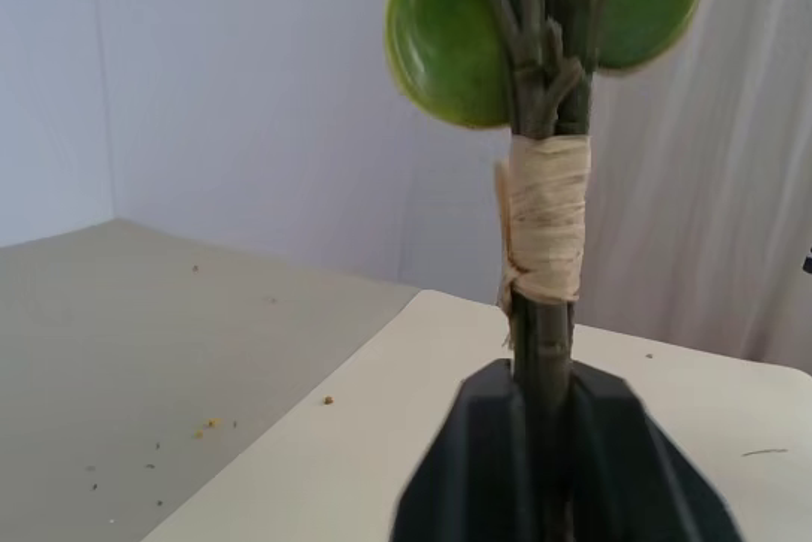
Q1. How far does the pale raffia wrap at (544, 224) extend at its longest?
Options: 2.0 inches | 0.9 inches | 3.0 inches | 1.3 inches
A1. 0.9 inches

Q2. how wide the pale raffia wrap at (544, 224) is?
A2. 0.5 inches

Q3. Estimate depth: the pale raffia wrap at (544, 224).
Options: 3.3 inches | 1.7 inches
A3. 3.3 inches

